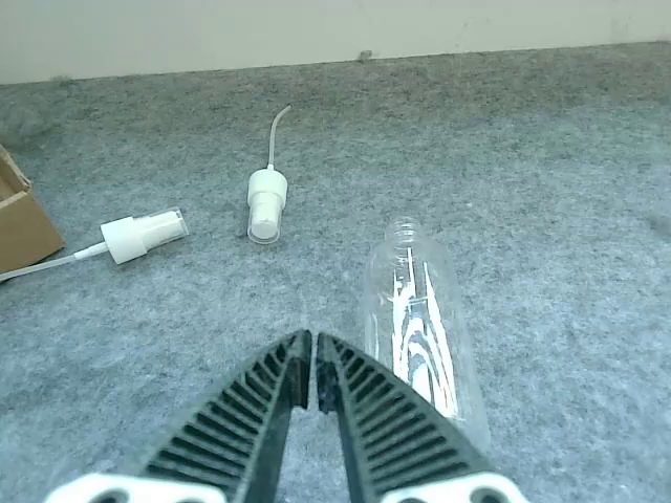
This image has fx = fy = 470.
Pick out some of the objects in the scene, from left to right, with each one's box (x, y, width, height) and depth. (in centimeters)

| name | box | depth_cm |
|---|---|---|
| brown cardboard box | [0, 146, 65, 126] | 25.0 |
| white spray nozzle | [0, 209, 189, 73] | 24.8 |
| white spray nozzle | [247, 105, 44, 139] | 26.6 |

